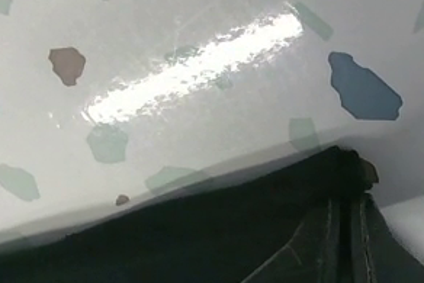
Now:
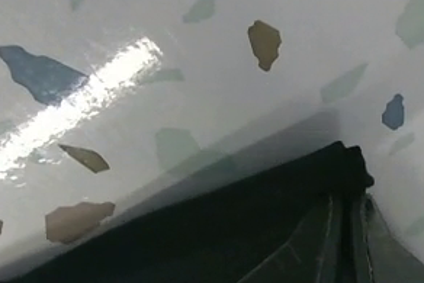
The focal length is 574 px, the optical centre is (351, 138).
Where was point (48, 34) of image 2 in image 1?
[381, 49]
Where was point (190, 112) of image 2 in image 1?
out of view
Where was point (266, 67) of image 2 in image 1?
out of view
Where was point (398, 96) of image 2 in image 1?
out of view
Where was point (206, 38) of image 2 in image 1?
out of view
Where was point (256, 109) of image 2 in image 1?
out of view
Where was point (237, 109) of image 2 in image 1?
out of view
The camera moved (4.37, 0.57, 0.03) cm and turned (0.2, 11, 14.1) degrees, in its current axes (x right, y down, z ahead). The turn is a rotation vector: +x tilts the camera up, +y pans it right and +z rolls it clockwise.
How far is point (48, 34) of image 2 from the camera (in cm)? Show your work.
In image 1: (381, 49)
Lens distortion: small
Without the rotation = (381, 49) rotated by (-0.2, -11, -14.1) degrees = (249, 59)
Parallax in x = 249 - 48 = 201 px
Pixels from centre = 249 - 351 = -102 px
Depth = (focal length · move right - pixels from centre · move ahead) / parallax = (574 · 4.37 - (-102) · 0.03) / 201 = (2508.38 - (-3.06)) / 201 = 2511.44 / 201 = 12.5 cm
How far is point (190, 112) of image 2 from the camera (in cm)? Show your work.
In image 1: out of view, so can't triangulate
Depth by eye ≈ 14.2 cm
